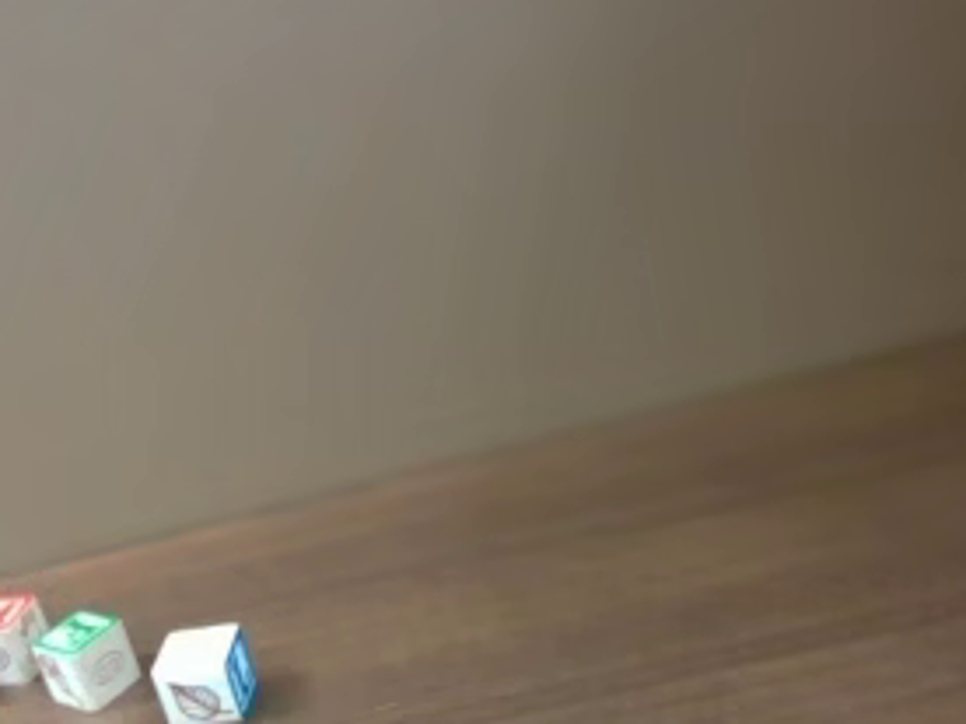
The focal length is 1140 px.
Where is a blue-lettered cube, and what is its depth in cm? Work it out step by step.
Location: (204, 666)
Opposite edges: (156, 684), (253, 670)
Size in the image = sqrt((253 - 156)**2 + (684 - 670)**2) = 98 px
Real size ~ 3.8 cm
Depth = focal length * real size / size in the image = 1140 * 3.8 / 98 = 44.2 cm
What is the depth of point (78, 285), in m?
0.57
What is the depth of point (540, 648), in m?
0.46
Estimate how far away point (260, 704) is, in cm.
46.1
